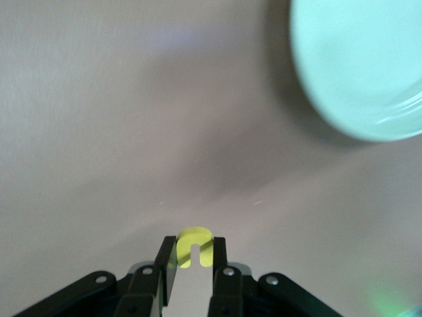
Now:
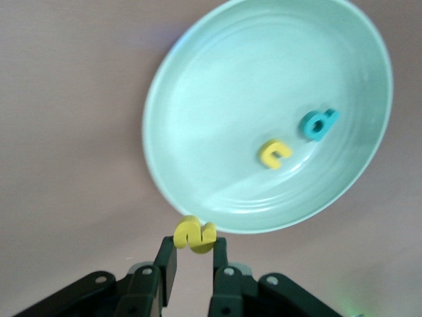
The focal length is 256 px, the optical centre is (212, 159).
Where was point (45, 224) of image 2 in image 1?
[175, 168]
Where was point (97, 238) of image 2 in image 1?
[228, 179]
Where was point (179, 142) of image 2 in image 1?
[314, 40]
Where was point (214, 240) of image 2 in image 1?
on the gripper
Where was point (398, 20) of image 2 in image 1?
out of view
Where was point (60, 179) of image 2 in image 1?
[191, 108]
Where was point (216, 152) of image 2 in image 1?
[350, 48]
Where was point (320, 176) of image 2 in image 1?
out of view
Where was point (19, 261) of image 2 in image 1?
[151, 218]
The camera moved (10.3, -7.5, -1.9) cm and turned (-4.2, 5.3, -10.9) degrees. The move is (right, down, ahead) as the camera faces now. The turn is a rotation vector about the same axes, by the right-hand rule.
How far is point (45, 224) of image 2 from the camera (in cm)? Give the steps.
Match in image 1: (175, 168)
Lens distortion: small
Corrected for the turn = (175, 168) rotated by (4.2, -5.3, 10.9) degrees = (151, 140)
Parallax in x = 151 − 45 = 106 px
Pixels from centre = 151 − 212 = -61 px
Depth = (focal length × move right − pixels from centre × move ahead) ÷ parallax = (256 × 10.3 − (-61) × (-1.9)) ÷ 106 = (2636.8 − 115.9) ÷ 106 = 2520.9 ÷ 106 = 23.8 cm
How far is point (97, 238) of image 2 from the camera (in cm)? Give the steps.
Match in image 1: (228, 179)
Lens distortion: small
Corrected for the turn = (228, 179) rotated by (4.2, -5.3, 10.9) degrees = (202, 161)
Parallax in x = 202 − 97 = 105 px
Pixels from centre = 202 − 212 = -10 px
Depth = (focal length × move right − pixels from centre × move ahead) ÷ parallax = (256 × 10.3 − (-10) × (-1.9)) ÷ 105 = (2636.8 − 19) ÷ 105 = 2617.8 ÷ 105 = 24.9 cm
